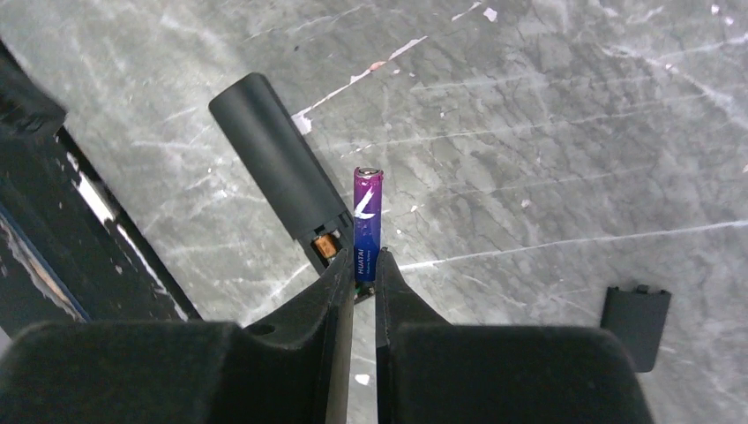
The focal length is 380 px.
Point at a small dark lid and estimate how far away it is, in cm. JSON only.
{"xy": [637, 322], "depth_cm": 24.4}
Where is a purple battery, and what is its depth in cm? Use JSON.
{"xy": [368, 225], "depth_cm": 13.9}
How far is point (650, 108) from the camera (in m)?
0.221
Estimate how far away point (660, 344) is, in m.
0.251
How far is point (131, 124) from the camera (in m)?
0.235
